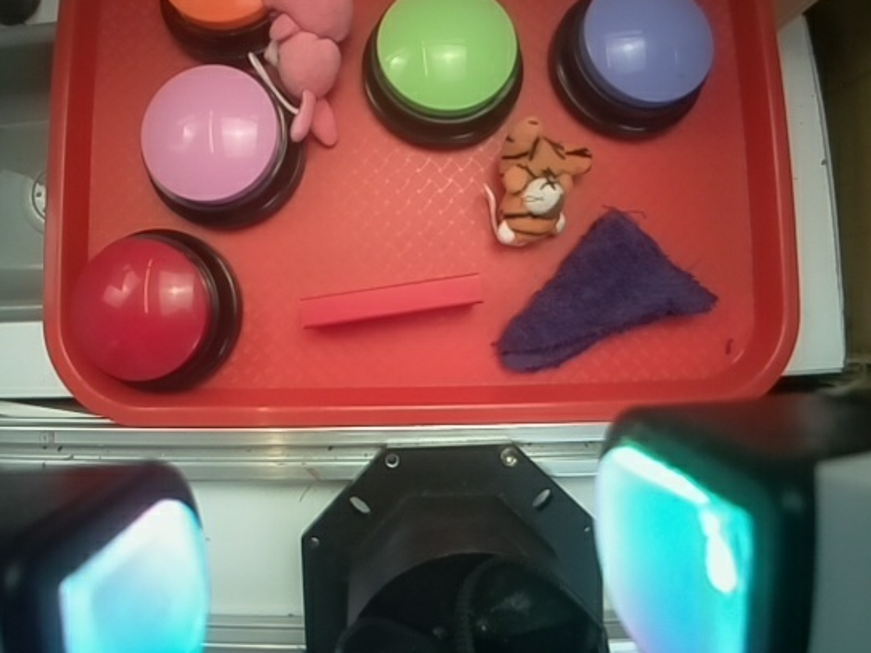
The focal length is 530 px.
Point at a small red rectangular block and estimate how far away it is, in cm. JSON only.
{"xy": [390, 300], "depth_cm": 26.2}
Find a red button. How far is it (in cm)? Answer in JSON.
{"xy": [151, 307], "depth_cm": 24.7}
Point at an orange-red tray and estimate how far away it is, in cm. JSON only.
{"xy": [749, 153], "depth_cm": 29.8}
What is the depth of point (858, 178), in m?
0.300
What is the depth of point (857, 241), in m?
0.304
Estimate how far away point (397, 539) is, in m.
0.226
